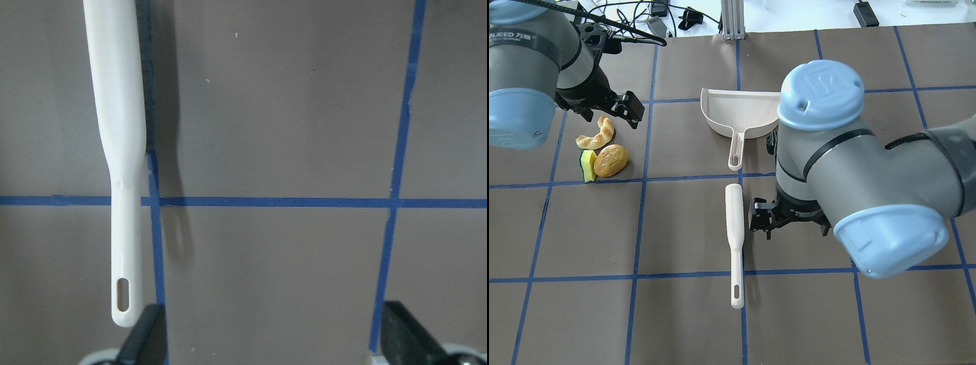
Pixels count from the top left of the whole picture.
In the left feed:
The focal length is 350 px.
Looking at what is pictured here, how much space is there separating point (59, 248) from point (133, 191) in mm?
141

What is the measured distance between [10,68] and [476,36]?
0.428 m

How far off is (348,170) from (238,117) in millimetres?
122

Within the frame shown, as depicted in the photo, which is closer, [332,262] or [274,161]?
[274,161]

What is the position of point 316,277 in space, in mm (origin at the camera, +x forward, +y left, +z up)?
(385, -75, -106)

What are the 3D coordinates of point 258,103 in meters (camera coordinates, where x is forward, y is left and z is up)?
(0.333, -0.010, 0.072)

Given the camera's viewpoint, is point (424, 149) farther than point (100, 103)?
Yes

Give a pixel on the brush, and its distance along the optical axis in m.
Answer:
[121, 151], 0.284 m

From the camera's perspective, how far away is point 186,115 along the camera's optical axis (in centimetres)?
33.4

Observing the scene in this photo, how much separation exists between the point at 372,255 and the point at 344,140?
0.434 ft

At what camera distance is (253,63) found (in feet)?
1.059

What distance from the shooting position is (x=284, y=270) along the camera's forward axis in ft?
1.252

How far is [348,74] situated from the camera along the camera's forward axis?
32.8cm

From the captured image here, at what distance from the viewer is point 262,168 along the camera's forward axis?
0.350m

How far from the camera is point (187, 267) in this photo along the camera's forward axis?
0.377m

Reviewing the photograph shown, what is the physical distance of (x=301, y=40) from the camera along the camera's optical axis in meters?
0.319

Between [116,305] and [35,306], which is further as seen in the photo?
[35,306]

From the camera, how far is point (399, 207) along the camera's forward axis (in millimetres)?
366
